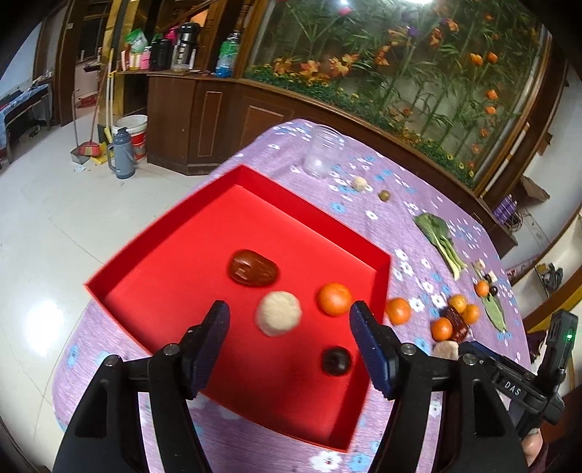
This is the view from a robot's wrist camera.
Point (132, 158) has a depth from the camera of 123.1 centimetres.
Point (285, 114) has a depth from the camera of 118.5 centimetres.
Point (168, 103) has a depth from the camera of 107.7 centimetres.
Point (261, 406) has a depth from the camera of 14.1 centimetres.
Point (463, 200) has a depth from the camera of 120.9 centimetres.
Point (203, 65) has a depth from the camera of 101.5 centimetres.
